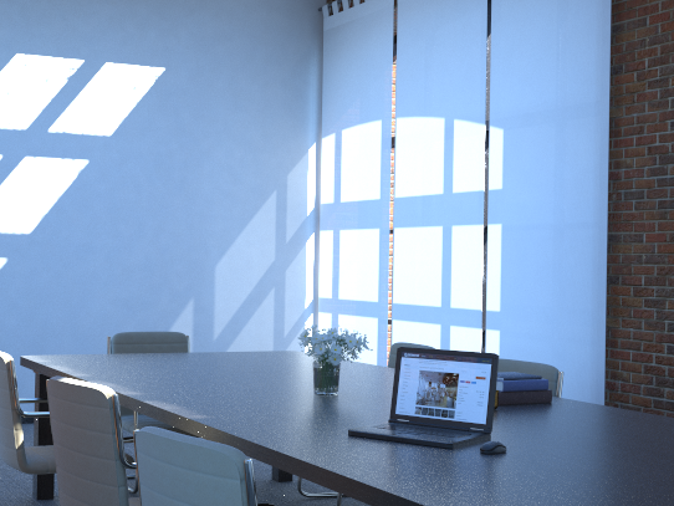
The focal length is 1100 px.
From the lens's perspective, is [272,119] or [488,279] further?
[272,119]

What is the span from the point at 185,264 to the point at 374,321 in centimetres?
176

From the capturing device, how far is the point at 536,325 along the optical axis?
757 centimetres

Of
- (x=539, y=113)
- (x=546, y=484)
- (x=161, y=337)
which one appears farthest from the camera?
(x=539, y=113)

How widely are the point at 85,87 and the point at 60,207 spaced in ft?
3.43

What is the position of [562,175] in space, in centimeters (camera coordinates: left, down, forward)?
(-148, -51, 737)

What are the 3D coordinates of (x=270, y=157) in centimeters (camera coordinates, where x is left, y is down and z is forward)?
(62, -88, 1014)

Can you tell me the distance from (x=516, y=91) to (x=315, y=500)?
322 centimetres

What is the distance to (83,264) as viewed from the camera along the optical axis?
365 inches

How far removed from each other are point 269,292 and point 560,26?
12.8 ft

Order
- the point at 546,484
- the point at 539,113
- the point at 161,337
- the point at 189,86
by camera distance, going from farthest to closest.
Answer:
the point at 189,86, the point at 539,113, the point at 161,337, the point at 546,484

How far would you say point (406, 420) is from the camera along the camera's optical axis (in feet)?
13.3

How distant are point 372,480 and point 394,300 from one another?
621cm

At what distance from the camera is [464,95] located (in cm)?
834

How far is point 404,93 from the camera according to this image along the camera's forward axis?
905 centimetres

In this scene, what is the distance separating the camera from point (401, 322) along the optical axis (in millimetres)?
9030

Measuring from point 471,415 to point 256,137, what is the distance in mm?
6642

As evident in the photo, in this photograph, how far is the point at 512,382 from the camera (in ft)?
15.2

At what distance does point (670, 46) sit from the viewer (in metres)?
6.68

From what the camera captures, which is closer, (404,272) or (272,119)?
(404,272)

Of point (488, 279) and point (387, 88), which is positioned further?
point (387, 88)

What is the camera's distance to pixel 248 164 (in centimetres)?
1002

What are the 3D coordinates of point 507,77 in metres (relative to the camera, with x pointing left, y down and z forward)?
(-1.20, -1.24, 7.89)
